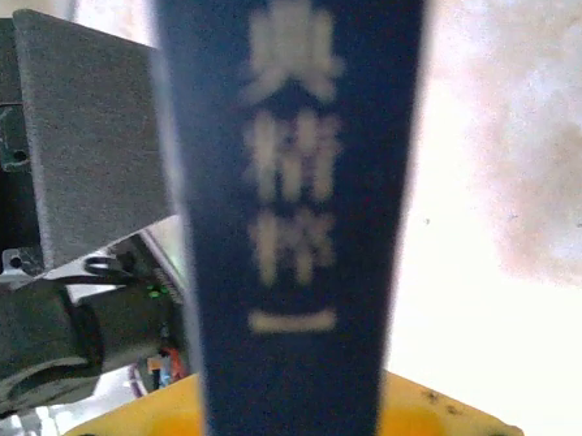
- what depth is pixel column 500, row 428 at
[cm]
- 6.7 cm.
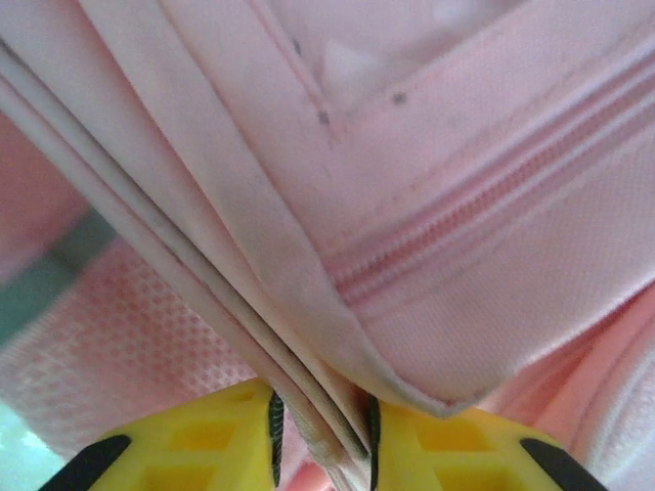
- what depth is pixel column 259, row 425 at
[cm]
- 7.0 cm.
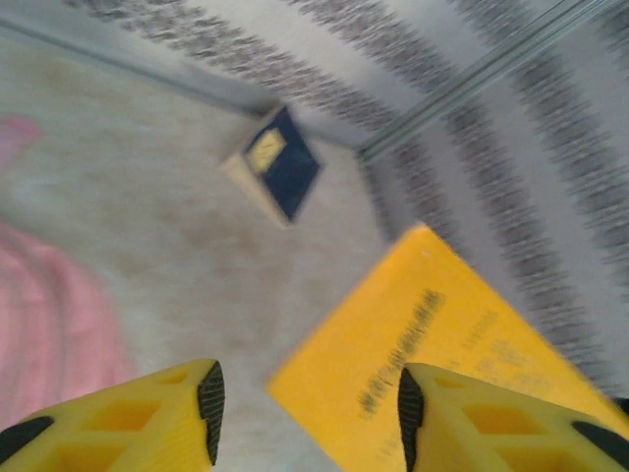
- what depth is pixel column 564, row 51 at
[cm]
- 65.3 cm.
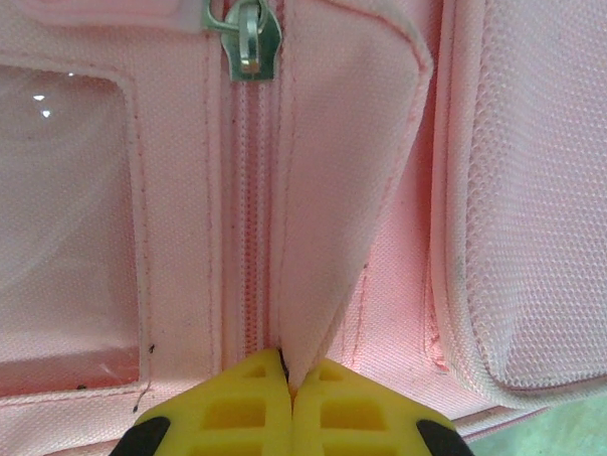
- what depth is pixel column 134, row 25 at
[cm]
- 7.2 cm.
